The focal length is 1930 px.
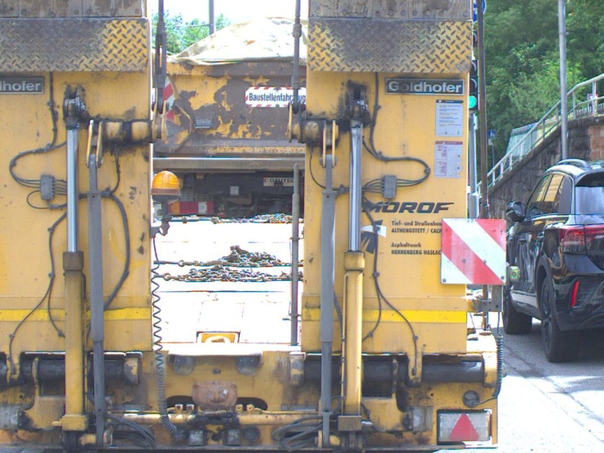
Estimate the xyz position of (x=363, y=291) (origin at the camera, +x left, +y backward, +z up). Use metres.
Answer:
(-0.27, -8.33, -0.28)

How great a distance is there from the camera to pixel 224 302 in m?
9.78

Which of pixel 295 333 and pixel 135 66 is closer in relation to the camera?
pixel 135 66

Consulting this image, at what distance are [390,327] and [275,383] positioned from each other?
0.58 meters

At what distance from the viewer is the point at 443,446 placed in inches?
340

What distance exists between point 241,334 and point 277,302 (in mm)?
784

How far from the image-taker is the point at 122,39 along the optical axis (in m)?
8.27

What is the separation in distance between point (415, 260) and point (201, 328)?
3.59ft

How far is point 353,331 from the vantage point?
331 inches

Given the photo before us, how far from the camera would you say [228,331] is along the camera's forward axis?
9.03 meters

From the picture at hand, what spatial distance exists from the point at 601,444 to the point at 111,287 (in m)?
3.61

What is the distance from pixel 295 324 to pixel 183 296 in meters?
1.39

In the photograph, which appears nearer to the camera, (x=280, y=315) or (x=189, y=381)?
(x=189, y=381)

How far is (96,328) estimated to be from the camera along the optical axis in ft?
27.7

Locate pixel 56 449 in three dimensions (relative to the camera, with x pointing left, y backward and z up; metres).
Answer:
(1.10, -8.65, -0.99)

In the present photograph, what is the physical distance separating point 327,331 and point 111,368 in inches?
37.6

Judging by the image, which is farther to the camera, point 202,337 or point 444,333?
point 202,337

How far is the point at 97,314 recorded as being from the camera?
27.4 feet

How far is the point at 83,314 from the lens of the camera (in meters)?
8.30

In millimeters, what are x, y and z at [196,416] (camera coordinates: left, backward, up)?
(470, -8567, -836)

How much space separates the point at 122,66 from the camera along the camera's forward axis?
830 cm
